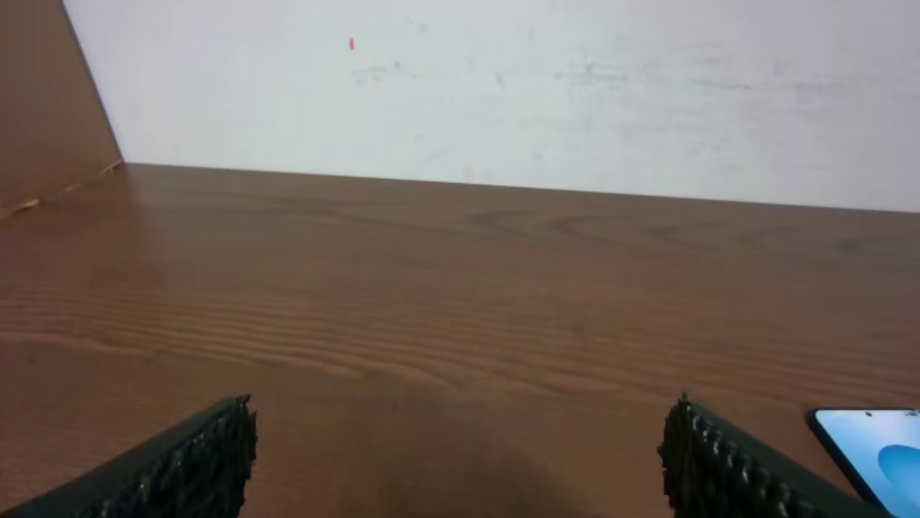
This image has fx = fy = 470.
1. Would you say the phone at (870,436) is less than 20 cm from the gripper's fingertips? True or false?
false
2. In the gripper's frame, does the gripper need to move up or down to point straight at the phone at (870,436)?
down
